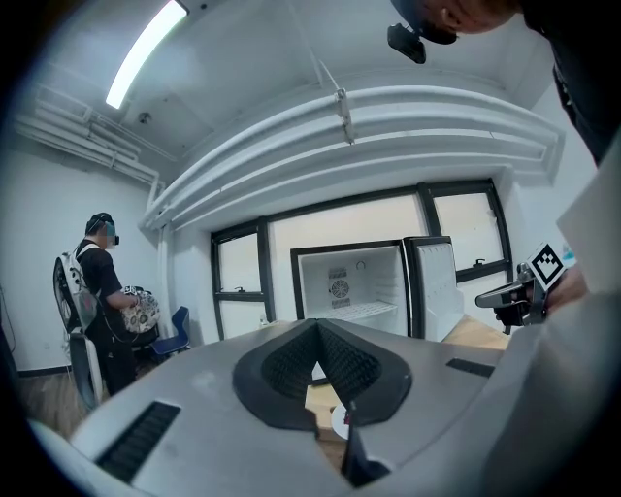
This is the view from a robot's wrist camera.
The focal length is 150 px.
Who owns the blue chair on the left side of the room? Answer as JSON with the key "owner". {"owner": "can't tell from the photo"}
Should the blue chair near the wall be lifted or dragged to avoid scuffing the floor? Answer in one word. Lifted
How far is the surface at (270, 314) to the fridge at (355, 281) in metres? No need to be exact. Approximately 1.1 metres
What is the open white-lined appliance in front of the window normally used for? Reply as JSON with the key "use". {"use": "keeping food and drinks cold"}
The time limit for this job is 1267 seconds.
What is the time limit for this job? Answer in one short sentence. The time limit is 1267 seconds.
